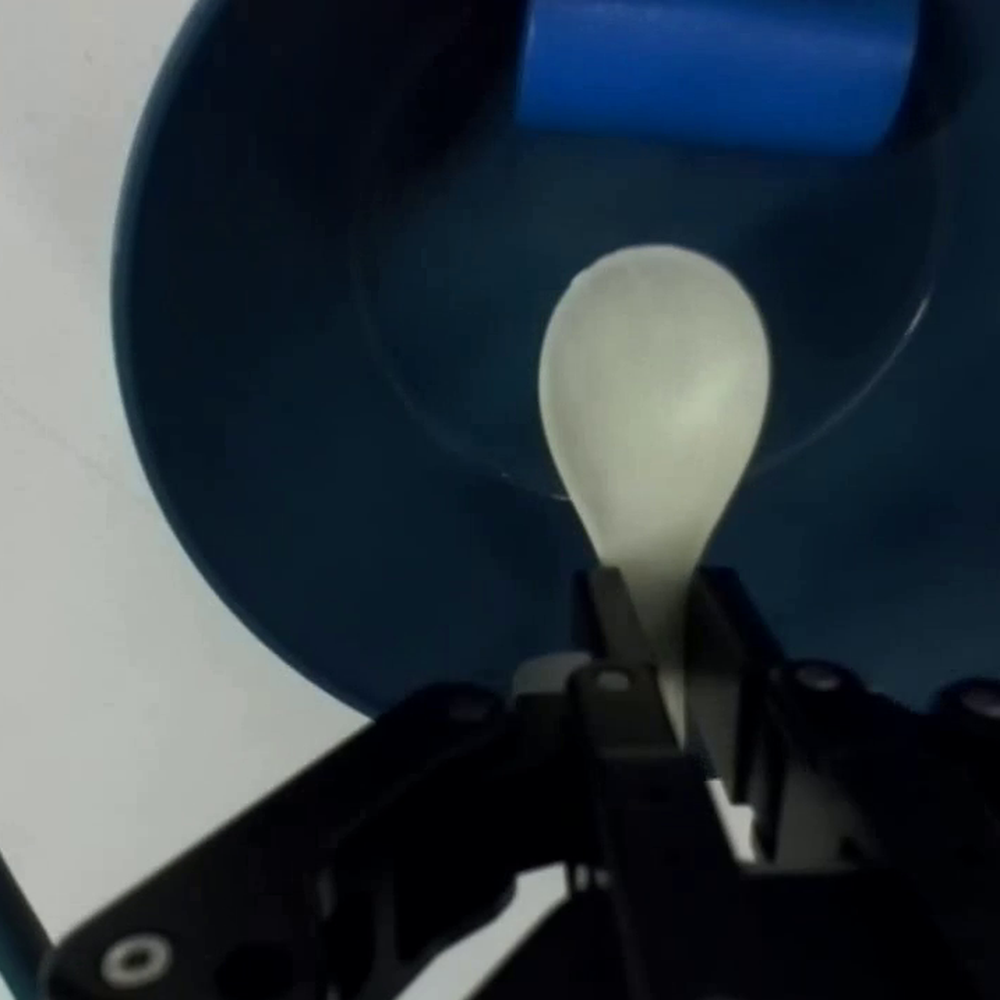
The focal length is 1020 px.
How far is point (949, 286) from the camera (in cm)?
20.6
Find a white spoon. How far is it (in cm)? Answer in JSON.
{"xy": [654, 357], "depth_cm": 17.1}
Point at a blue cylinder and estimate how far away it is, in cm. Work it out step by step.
Position in the image: (771, 74)
Edge pixels: (520, 76), (908, 76)
Span in pixels = 908 - 520 = 388 px
Physical span ≈ 6.0 cm
Depth = focal length × physical span / span in pixels = 1020 × 6.0 / 388 = 15.8 cm
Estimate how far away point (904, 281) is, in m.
0.209
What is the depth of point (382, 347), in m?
0.213
